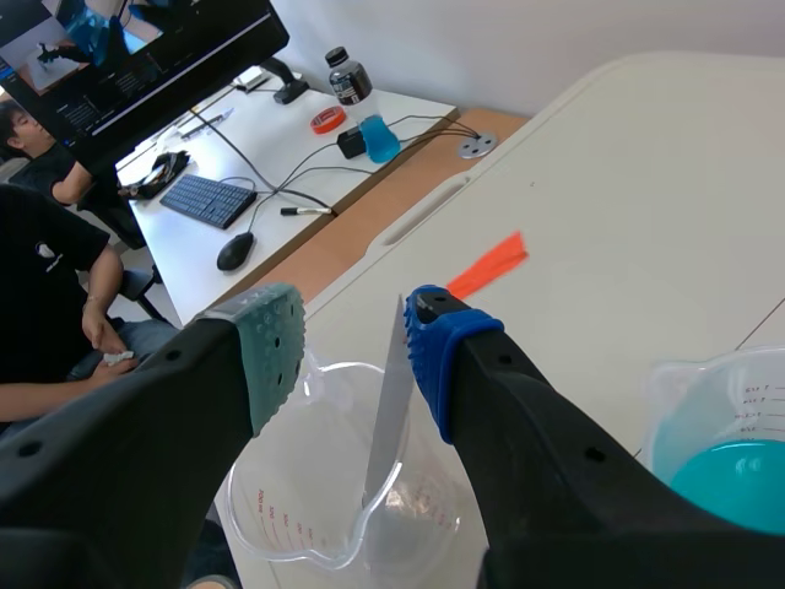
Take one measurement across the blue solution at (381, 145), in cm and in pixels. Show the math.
True span ≈ 9.2 cm
Edges: (363, 120), (391, 159)
Apparent span = √((391 − 363)² + (159 − 120)²) = 48 px
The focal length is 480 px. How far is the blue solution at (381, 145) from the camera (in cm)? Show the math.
Depth = focal length × true span ÷ apparent span = 480 × 9.2 ÷ 48 = 92.0 cm
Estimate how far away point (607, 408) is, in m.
0.266
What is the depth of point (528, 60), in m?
0.786
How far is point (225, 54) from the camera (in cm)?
116.8
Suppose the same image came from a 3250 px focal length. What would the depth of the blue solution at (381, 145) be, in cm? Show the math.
Depth = focal length × true span ÷ apparent span = 3250 × 9.2 ÷ 48 = 622.9 cm
